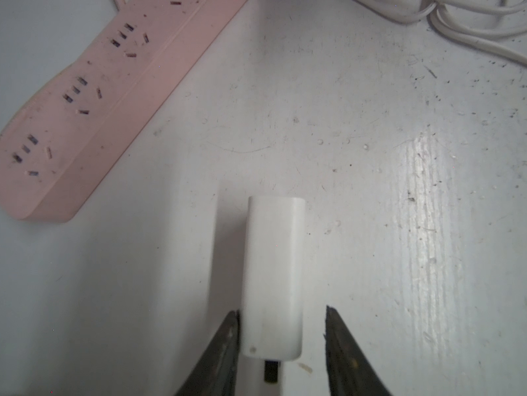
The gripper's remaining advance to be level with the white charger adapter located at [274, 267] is 0.7 centimeters.
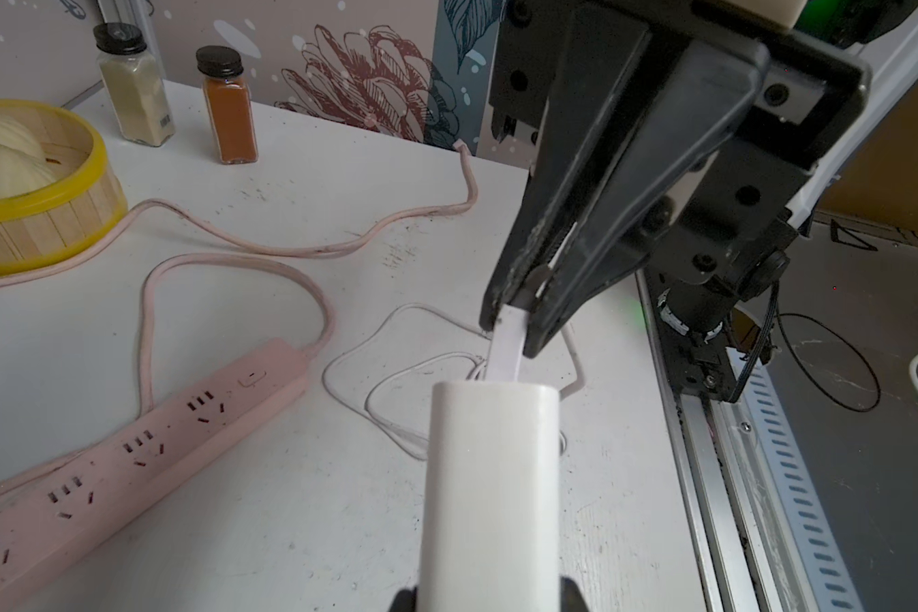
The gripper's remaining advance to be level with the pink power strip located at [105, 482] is 15.3 centimeters.
